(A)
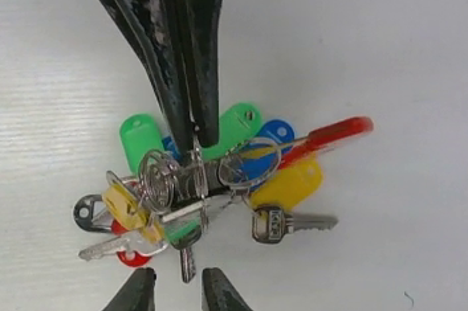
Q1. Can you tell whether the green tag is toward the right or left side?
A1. left

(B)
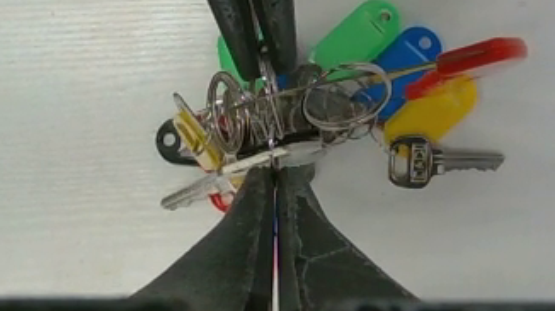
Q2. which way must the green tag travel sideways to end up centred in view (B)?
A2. left

